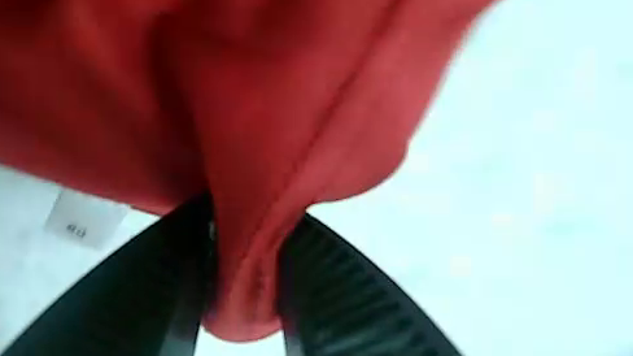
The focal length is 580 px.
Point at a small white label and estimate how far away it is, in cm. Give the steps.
Pixel: (83, 218)
Endpoints: (53, 208), (115, 229)
Size in the image = sqrt((115 - 53)^2 + (229 - 208)^2) = 65 px
True size: about 1.7 cm
Depth = focal length * true size / size in the image = 580 * 1.7 / 65 = 15.2 cm
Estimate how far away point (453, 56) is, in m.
0.13
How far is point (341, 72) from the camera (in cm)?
12.4
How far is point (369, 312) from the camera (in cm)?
9.6
